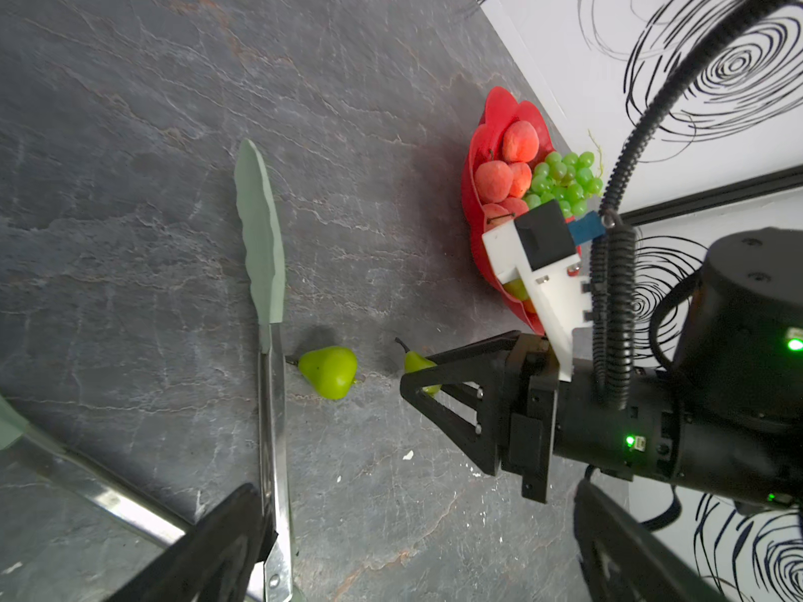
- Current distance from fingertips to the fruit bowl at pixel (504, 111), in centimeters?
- approximately 37.9 cm
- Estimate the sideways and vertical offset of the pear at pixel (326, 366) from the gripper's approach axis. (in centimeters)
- left: 5.4 cm, down: 3.4 cm
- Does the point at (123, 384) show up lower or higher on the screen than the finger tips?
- higher
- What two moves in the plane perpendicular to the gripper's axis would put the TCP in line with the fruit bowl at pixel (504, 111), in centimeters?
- right: 9.4 cm, up: 9.8 cm
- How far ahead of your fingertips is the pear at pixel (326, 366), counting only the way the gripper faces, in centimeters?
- approximately 10.1 cm
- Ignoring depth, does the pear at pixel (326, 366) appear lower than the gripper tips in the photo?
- no
